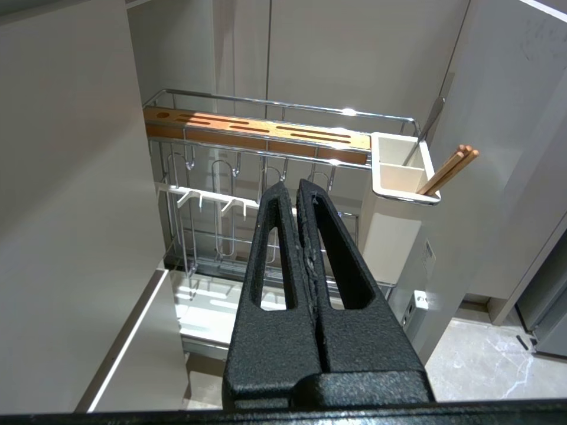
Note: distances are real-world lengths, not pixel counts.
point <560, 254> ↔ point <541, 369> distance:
31 cm
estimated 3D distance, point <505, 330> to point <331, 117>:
75 cm
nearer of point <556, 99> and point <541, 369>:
point <556, 99>
